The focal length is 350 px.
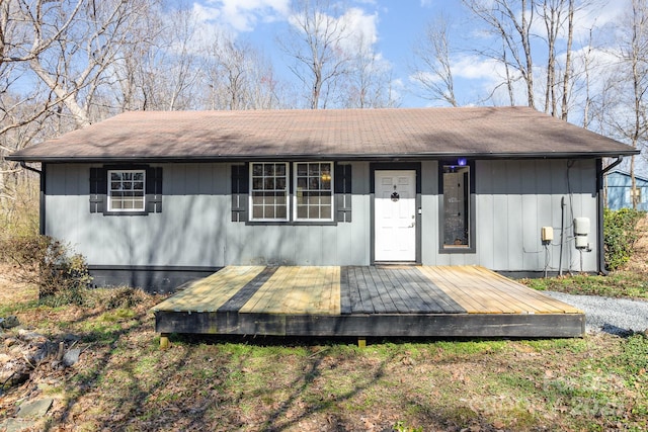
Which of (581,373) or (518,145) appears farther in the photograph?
(518,145)

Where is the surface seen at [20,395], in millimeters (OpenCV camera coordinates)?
(-2768, 1636, 3156)

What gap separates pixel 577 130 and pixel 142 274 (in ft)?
29.2

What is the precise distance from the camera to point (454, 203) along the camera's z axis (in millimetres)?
9047

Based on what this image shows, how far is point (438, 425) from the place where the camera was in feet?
8.51

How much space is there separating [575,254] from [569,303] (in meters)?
1.71

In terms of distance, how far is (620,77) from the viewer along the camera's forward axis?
16.1 meters

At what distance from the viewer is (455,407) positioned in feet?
9.21

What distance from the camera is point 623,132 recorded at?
53.1 feet

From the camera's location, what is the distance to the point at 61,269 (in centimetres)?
608

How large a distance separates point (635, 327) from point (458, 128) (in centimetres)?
453

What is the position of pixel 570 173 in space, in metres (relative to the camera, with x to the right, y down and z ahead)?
(4.44, -0.77, 6.23)

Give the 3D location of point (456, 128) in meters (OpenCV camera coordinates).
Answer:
(2.78, -1.83, 7.27)

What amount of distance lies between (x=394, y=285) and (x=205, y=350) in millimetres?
2623

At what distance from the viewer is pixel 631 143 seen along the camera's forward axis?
1656cm

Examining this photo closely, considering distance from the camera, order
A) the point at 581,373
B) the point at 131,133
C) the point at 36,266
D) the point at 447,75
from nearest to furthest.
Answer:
the point at 581,373
the point at 36,266
the point at 131,133
the point at 447,75

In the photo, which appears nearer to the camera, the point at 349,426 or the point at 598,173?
the point at 349,426

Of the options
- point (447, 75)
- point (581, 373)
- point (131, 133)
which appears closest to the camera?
point (581, 373)

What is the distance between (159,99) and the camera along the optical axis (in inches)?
682

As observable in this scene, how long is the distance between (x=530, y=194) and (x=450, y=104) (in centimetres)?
1312

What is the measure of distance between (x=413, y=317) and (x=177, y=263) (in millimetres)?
4607

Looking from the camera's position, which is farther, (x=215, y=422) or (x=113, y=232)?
(x=113, y=232)

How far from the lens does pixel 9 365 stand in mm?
3389
